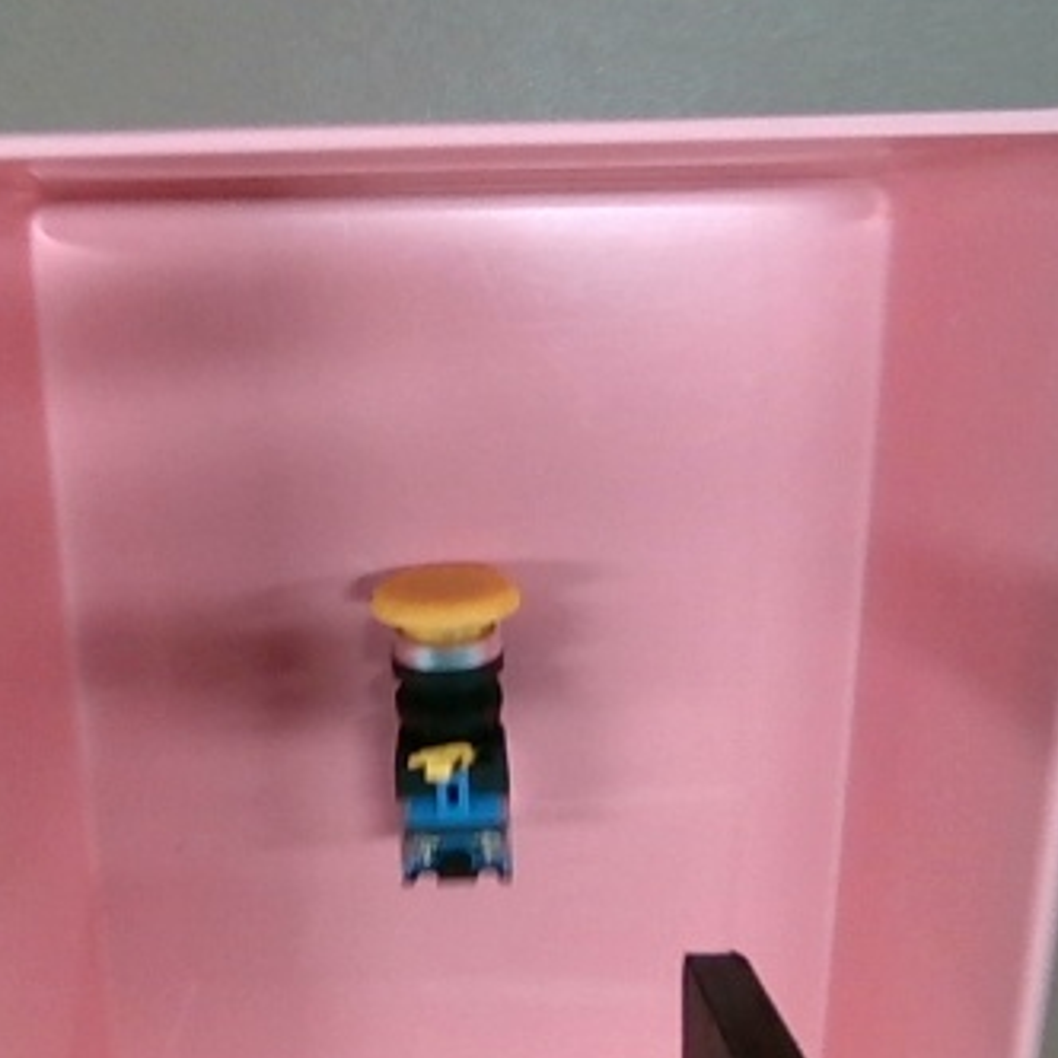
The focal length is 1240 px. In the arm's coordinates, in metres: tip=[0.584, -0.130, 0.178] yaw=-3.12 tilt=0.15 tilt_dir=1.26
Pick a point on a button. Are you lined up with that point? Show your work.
Button: at (447, 728)
Where the gripper would land: (384, 609)
Offset right in the picture ≈ 0.016 m
Offset up in the picture ≈ -0.030 m
Picture right, in the arm's axes = (cos(yaw), sin(yaw)) = (cos(-3.12), sin(-3.12)) = (-1.000, -0.022)
Picture up, in the arm's axes = (-sin(yaw), cos(yaw)) = (0.022, -1.000)
Move = offset right × picture right + offset up × picture up = 0.016 × (-1.000, -0.022) + (-0.030) × (0.022, -1.000) = (-0.017, 0.030) m
Target = tip + move = (0.584, -0.130) + (-0.017, 0.030) = (0.567, -0.100) m
Length of the move = √((-0.017)² + 0.030²) = 0.034 m
Lined up (within 0.02 m)? 0.034 ≥ 0.02, so no
